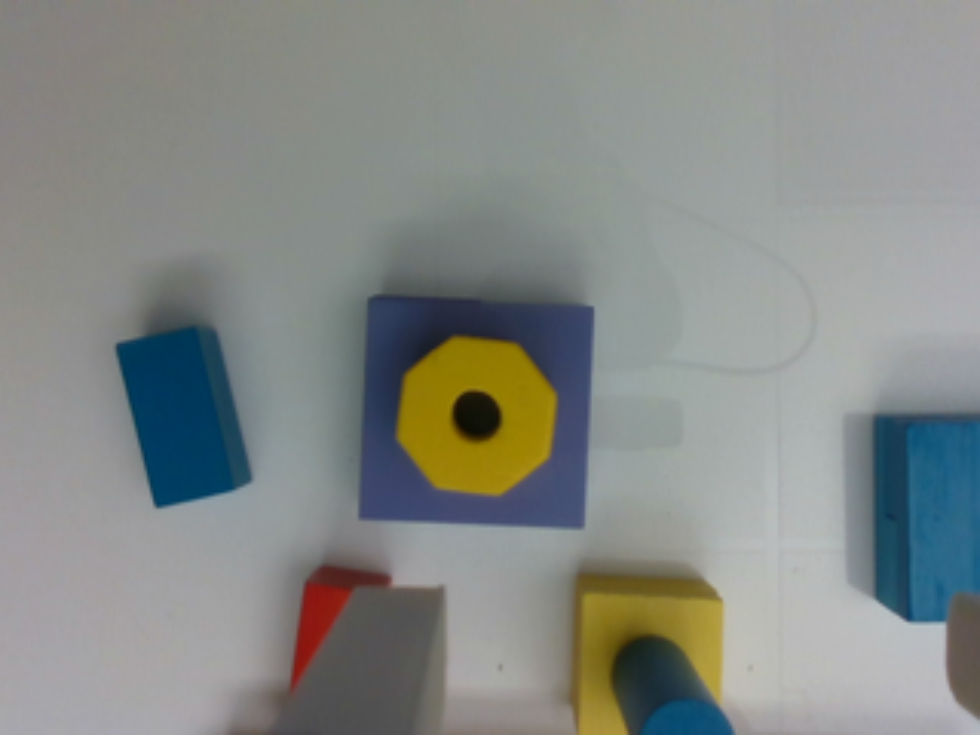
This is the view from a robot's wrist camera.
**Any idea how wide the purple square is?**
Edge to edge, the purple square spans 7.8 cm.

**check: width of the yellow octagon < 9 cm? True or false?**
true

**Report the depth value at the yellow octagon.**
From where the picture was taken, the yellow octagon is about 32.1 cm away.

